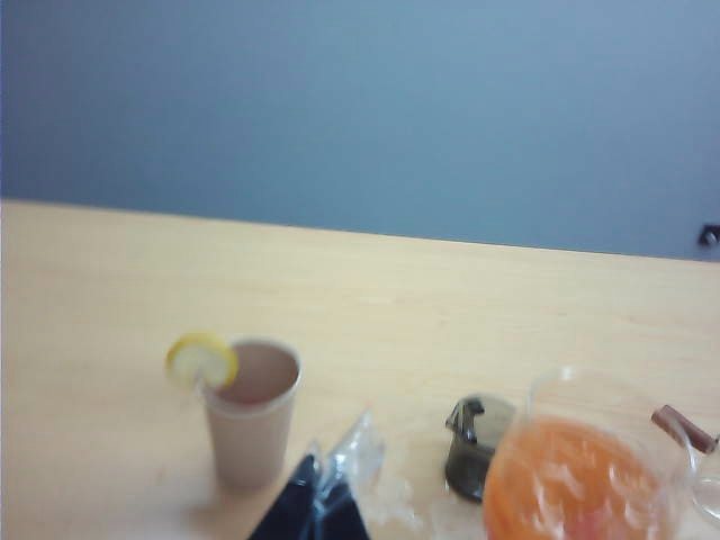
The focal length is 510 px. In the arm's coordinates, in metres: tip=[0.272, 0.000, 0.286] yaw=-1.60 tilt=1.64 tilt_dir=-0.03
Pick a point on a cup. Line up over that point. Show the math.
Cup: pixel (250, 420)
Where the gripper would land: below the picture
Offset right in the picture: about -0.059 m
Offset up in the picture: about 0.193 m
Picture right, in the arm's axes = (cos(yaw), sin(yaw)) = (cos(-1.60), sin(-1.60)) = (-0.029, -1.000)
Picture up, in the arm's axes = (-sin(yaw), cos(yaw)) = (1.000, -0.029)
Move = offset right * picture right + offset up * picture up = -0.059 * (-0.029, -1.000) + 0.193 * (1.000, -0.029) = (0.195, 0.053) m
Goal = tip + move = (0.272, 0.000) + (0.195, 0.053) = (0.467, 0.053) m
Length of the move = sqrt(0.195^2 + 0.053^2) = 0.202 m
Lined up already (within 0.02 m)? 0.202 >= 0.02, so no
